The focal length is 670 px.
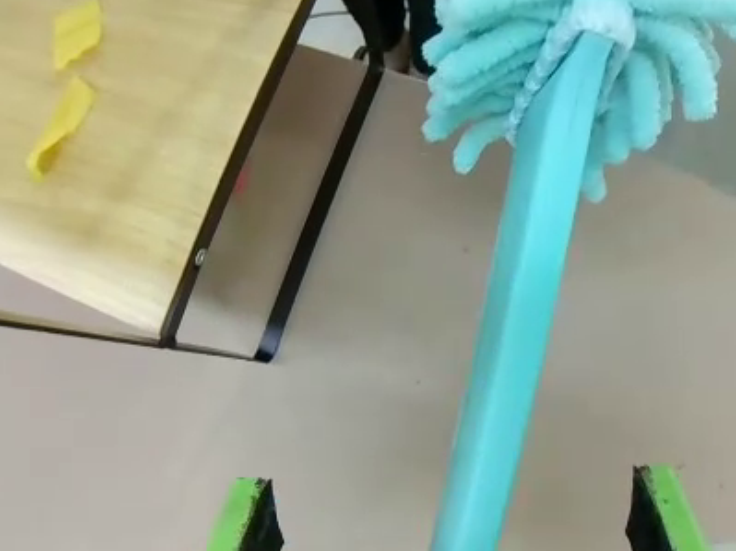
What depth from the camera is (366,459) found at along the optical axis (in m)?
0.394

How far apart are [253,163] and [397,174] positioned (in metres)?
0.095

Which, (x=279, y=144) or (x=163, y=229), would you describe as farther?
(x=279, y=144)

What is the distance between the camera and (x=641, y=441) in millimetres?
377

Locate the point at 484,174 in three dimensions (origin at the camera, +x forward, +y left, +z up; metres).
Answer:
(0.410, -0.072, 0.064)

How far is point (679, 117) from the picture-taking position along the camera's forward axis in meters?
1.287

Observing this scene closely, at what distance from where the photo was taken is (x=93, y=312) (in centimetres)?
42.7

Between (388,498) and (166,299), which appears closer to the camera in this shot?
(166,299)

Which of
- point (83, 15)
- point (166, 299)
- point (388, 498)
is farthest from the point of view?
point (388, 498)

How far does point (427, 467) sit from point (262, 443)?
0.336 ft

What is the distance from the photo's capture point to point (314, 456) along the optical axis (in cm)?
39.8

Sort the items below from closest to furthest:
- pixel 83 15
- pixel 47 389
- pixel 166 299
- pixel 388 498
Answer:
1. pixel 166 299
2. pixel 83 15
3. pixel 388 498
4. pixel 47 389

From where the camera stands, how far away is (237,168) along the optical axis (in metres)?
0.268

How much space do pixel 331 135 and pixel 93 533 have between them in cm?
31.3

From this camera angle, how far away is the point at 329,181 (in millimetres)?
418

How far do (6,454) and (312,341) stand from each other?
24.5 centimetres

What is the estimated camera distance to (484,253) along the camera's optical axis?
40.3 cm

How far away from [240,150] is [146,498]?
25.9 cm

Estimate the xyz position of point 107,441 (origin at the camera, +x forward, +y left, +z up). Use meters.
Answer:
(0.414, 0.175, -0.110)

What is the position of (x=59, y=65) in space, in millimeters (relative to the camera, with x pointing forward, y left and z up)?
(275, 143, 97)

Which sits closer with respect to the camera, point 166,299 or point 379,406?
point 166,299

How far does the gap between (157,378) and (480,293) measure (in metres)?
0.213

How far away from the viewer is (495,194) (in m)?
0.407
